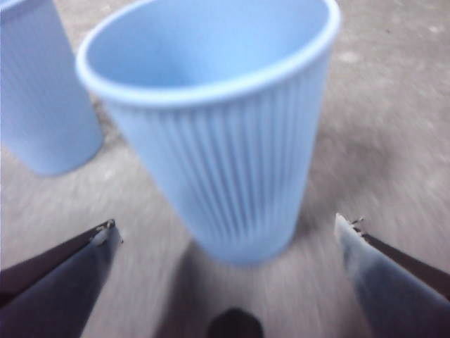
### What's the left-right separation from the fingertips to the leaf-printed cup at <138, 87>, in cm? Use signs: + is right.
not found

